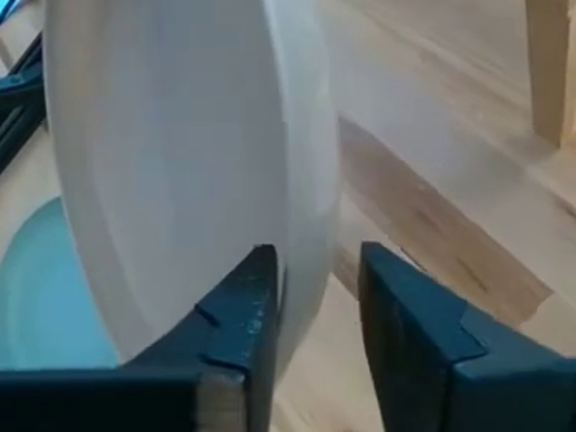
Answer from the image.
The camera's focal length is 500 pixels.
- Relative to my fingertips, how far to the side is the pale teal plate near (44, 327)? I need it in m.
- Something like 0.221 m to the left.
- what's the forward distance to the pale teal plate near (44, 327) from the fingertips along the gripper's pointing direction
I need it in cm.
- 28.5 cm more.
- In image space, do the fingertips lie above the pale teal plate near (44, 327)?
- Yes.
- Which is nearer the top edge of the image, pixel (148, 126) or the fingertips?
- Pixel (148, 126) is closer to the top edge than the fingertips.
